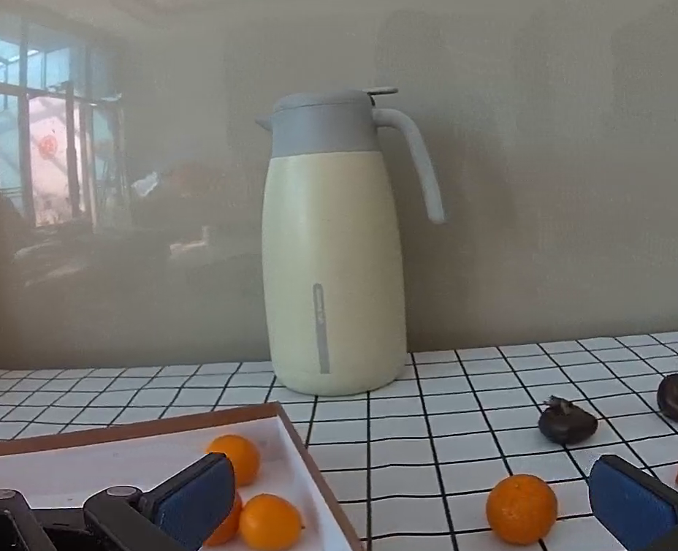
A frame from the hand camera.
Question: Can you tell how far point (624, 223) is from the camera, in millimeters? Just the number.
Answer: 585

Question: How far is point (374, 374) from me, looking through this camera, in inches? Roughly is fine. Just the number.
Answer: 19

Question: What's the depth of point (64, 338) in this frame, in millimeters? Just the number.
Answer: 657

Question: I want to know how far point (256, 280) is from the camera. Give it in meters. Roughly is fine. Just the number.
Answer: 0.63

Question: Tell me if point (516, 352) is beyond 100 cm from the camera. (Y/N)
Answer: N

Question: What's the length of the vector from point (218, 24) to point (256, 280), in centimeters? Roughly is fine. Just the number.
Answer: 31

